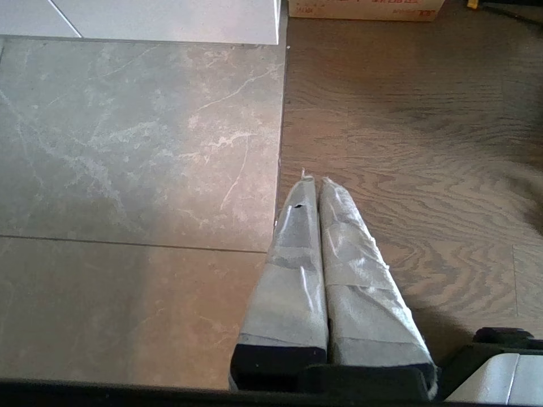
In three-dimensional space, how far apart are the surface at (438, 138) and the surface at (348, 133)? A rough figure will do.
7 in
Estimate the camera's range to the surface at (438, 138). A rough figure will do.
28 in
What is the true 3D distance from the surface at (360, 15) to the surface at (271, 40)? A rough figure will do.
10 in
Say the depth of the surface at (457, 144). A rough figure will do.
27 in
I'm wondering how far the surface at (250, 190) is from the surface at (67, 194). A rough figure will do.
14 in
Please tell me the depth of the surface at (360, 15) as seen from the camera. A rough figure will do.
30 in
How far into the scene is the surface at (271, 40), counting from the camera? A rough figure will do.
25 in
